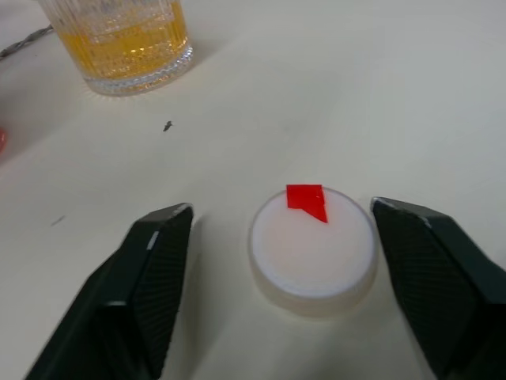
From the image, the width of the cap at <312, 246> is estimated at 1.4 inches.
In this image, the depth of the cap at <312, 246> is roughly 3.6 inches.
